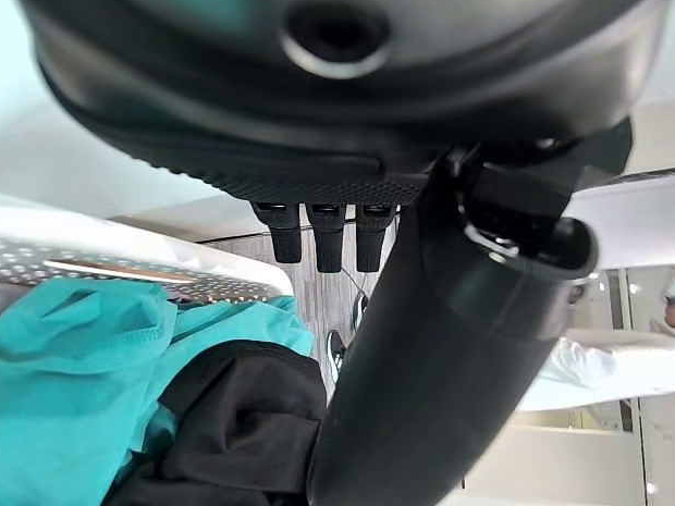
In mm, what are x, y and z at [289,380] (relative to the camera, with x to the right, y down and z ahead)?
(-40, 107, 274)

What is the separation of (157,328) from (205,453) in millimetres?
93

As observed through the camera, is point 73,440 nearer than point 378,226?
No

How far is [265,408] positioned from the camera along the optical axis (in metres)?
0.26

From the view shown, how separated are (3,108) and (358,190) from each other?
244 millimetres

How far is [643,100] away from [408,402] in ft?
0.43

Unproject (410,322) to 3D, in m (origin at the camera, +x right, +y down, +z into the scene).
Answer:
(0.014, 0.013, 0.060)

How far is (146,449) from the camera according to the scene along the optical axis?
20.5 cm

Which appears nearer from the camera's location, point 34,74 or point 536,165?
point 536,165

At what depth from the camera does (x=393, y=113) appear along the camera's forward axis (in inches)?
1.96

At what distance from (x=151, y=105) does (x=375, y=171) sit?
1.55 inches

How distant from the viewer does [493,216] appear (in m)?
0.06

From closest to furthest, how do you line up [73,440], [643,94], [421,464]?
[421,464]
[643,94]
[73,440]

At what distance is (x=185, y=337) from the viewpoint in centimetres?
21.9

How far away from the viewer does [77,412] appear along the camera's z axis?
171mm

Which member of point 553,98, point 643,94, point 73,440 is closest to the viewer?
point 553,98

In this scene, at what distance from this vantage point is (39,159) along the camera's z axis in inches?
8.52

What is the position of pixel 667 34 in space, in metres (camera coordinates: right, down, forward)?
(0.106, -0.070, 0.100)

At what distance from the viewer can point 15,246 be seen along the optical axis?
0.15m

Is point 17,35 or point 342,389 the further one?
point 17,35

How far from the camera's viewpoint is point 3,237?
137 millimetres

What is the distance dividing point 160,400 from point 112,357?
0.161 ft
